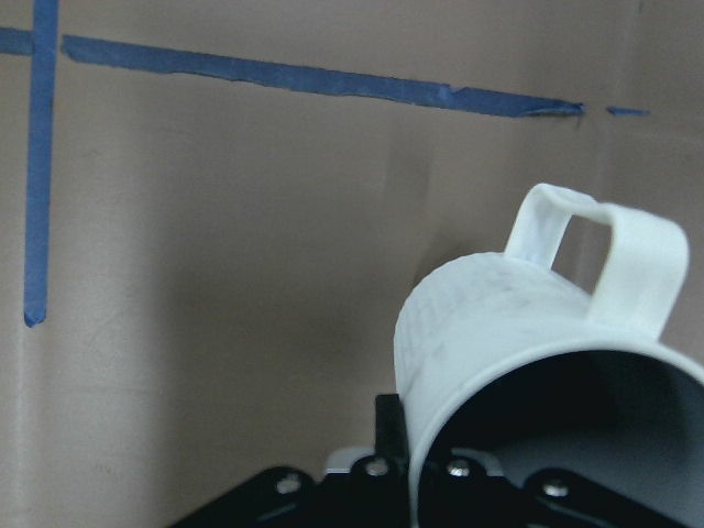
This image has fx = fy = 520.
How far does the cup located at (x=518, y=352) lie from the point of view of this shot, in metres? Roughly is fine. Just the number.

0.13

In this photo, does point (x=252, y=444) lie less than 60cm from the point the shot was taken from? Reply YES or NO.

YES.

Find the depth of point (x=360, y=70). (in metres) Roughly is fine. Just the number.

0.21

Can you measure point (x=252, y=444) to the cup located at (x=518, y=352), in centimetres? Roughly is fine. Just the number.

16

